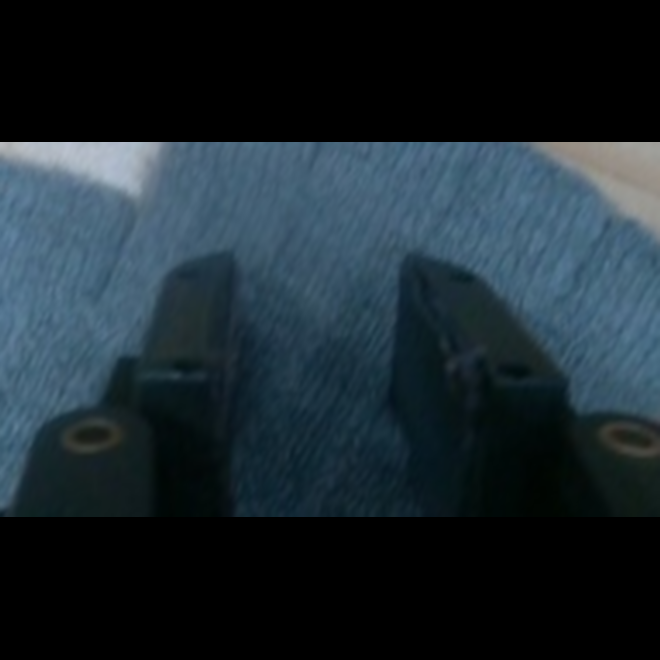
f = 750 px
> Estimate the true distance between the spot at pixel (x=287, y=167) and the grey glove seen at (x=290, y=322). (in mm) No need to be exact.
Close to 23 millimeters.
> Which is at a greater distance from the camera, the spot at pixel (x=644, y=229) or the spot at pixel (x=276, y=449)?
The spot at pixel (x=644, y=229) is further away.
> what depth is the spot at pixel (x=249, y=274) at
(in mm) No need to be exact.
Close to 98 millimeters.
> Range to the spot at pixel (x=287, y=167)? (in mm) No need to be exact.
Roughly 104 millimeters.
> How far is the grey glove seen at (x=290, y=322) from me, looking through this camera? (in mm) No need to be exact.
The depth is 97 millimeters.
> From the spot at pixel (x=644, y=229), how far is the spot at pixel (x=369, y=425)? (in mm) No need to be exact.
About 59 millimeters.
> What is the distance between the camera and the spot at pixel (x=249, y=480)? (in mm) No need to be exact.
Close to 89 millimeters.
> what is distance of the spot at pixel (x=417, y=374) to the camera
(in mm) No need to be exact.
86 millimeters.
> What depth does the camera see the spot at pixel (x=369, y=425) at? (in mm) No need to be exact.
The camera is 94 millimeters from the spot at pixel (x=369, y=425).
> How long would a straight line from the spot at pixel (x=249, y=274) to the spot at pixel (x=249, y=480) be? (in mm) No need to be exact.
approx 27 millimeters
